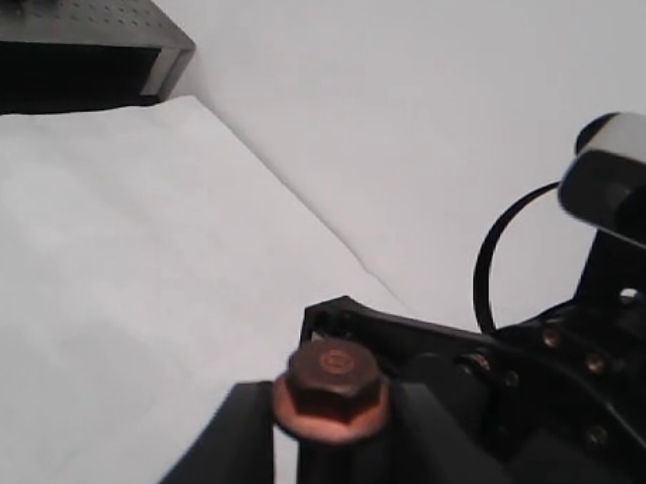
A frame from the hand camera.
est. distance the spot at [643, 357] to the spot at [516, 75] (mm):
568
the spot at [473, 24] observed depth (mm):
712
how much farther the spot at [438, 169] is than the spot at [337, 395] (mm):
672
distance from camera to the spot at [516, 75] (mm):
706
the spot at [84, 341] camera range (mm):
503
